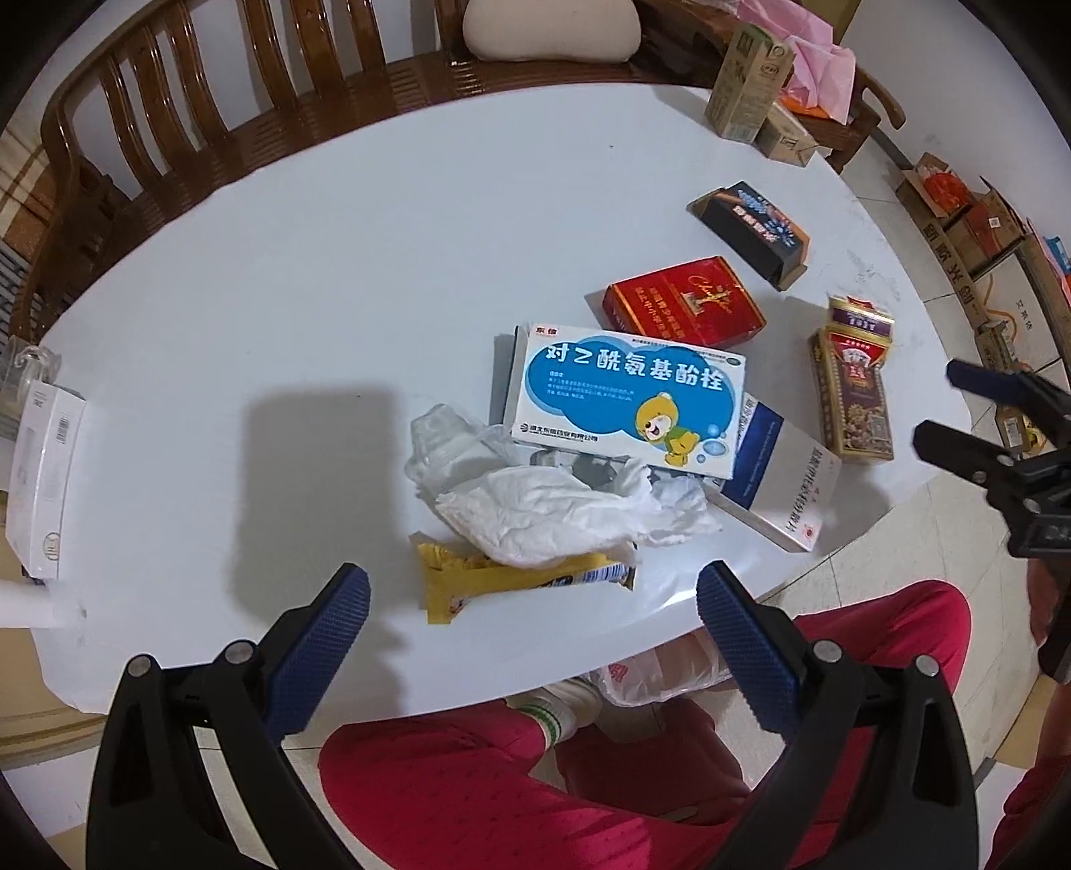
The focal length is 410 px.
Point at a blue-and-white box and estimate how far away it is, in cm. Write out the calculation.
Pixel: (660, 403)
Endpoints: (614, 457), (636, 335)
Size in pixels = sqrt((636 - 614)**2 + (457 - 335)**2) = 124 px
Real size ~ 5.9 cm
Distance = focal length * real size / size in pixels = 410 * 5.9 / 124 = 19.5 cm
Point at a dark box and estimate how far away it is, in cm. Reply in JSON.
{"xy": [737, 213], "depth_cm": 22.7}
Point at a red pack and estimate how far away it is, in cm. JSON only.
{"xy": [693, 303], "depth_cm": 21.1}
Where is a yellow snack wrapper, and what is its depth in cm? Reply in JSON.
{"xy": [455, 578], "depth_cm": 16.8}
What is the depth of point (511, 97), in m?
0.288
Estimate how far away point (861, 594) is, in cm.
68.5
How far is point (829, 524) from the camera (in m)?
0.209
